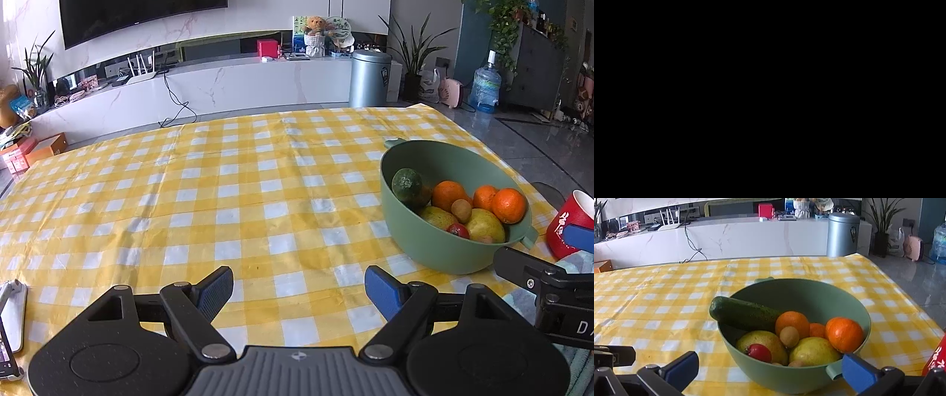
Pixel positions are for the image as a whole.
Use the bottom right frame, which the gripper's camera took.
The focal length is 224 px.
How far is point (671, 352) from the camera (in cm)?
33.0
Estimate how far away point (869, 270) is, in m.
0.602
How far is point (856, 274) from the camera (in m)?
0.563
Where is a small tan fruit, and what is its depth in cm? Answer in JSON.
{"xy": [789, 336], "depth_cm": 26.7}
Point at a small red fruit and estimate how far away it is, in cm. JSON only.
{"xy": [760, 352], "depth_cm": 23.2}
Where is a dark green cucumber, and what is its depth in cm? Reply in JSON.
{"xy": [744, 313], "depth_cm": 27.2}
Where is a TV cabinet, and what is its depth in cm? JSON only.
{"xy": [715, 241], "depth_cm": 177.4}
